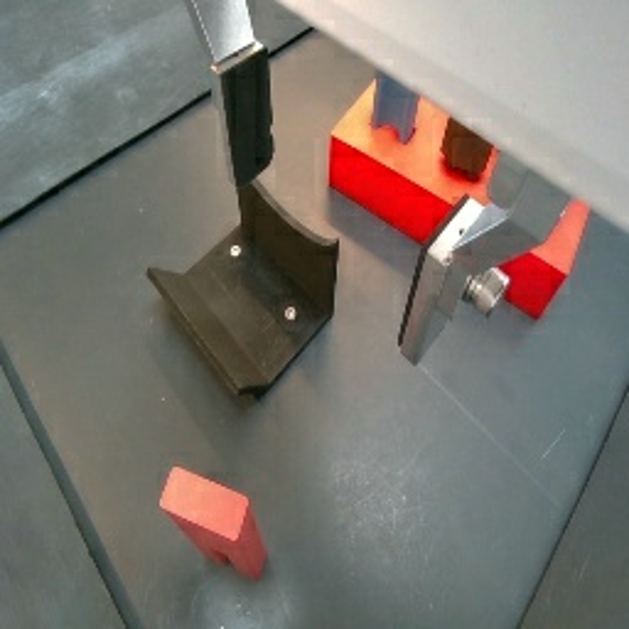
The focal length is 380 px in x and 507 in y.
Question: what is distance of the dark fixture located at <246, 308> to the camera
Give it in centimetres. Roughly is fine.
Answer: 34 centimetres

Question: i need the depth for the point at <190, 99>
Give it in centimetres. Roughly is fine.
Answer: 47 centimetres

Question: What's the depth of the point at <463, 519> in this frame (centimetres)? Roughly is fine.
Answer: 27 centimetres

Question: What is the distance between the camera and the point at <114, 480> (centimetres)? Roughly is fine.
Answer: 28 centimetres

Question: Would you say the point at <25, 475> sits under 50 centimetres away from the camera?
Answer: yes

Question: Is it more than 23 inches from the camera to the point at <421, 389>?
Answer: no

